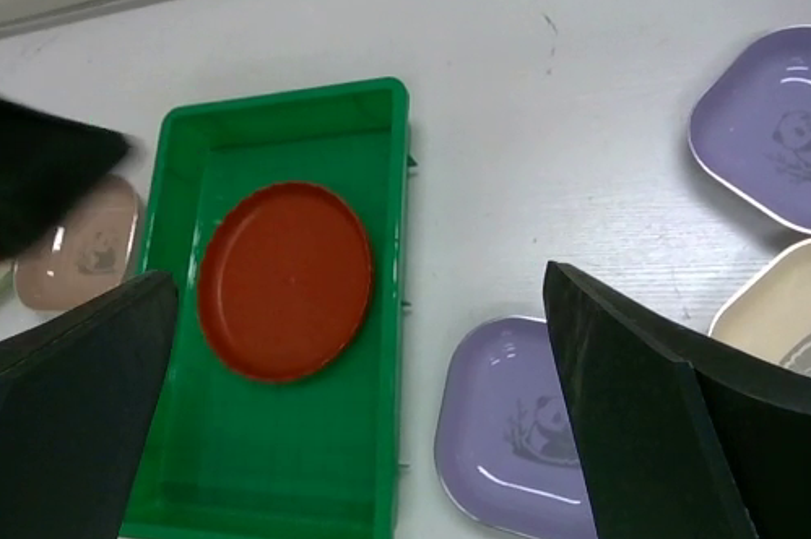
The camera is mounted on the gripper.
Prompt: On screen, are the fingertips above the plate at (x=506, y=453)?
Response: Yes.

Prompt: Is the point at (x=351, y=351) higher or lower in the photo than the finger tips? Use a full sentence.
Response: In the photo, the point at (x=351, y=351) appears lower than the finger tips.

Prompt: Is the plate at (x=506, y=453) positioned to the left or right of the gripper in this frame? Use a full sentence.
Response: The side of the gripper that the plate at (x=506, y=453) is on is the right.

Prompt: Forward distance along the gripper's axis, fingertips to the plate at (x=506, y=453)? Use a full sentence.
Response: The axial distance from the jaws to the plate at (x=506, y=453) is 74 millimetres.

